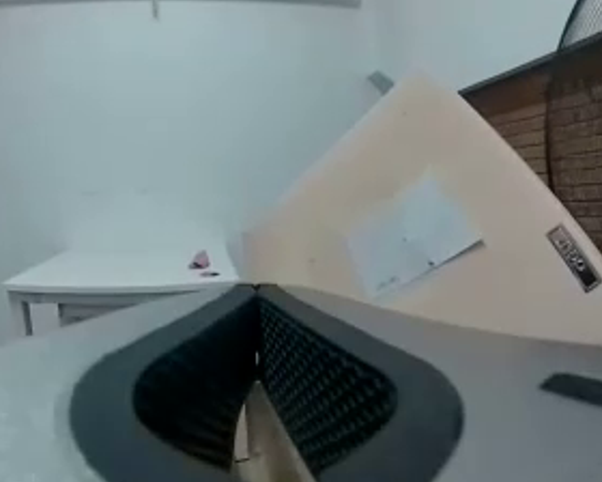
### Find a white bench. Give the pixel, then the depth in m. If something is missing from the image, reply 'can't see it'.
<112, 274>, 1.18 m

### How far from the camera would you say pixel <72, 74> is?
The camera sees pixel <72, 74> at a depth of 1.29 m.

